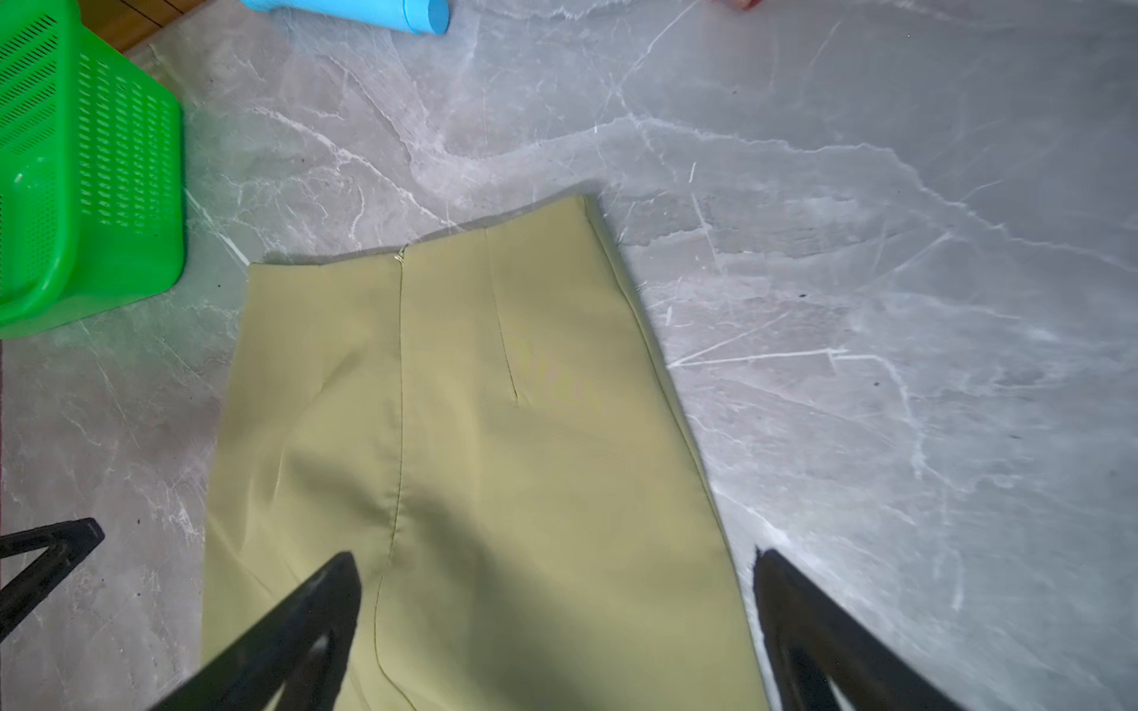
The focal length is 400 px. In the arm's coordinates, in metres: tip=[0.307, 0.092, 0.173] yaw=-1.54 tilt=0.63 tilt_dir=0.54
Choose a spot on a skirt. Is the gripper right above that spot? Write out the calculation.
Skirt: pixel (456, 433)
Where the gripper would land: (639, 452)
Gap right in the picture ≈ -0.127 m
Gap up in the picture ≈ 0.006 m
Picture right, in the arm's axes = (cos(yaw), sin(yaw)) = (cos(-1.54), sin(-1.54)) = (0.031, -1.000)
Picture up, in the arm's axes = (-sin(yaw), cos(yaw)) = (1.000, 0.031)
Move = gap right * picture right + gap up * picture up = -0.127 * (0.031, -1.000) + 0.006 * (1.000, 0.031) = (0.002, 0.127) m
Target = tip + move = (0.307, 0.092) + (0.002, 0.127) = (0.309, 0.219) m
Distance to move = sqrt(0.002^2 + 0.127^2) = 0.127 m
Lined up (within 0.02 m)? 0.127 >= 0.02, so no
